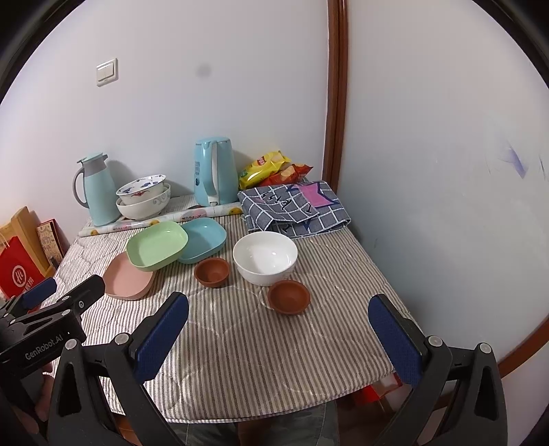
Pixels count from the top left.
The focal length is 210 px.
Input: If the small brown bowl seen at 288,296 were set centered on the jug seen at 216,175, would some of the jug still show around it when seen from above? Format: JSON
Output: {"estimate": "yes"}
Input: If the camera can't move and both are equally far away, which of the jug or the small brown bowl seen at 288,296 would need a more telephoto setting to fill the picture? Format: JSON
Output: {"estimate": "the small brown bowl"}
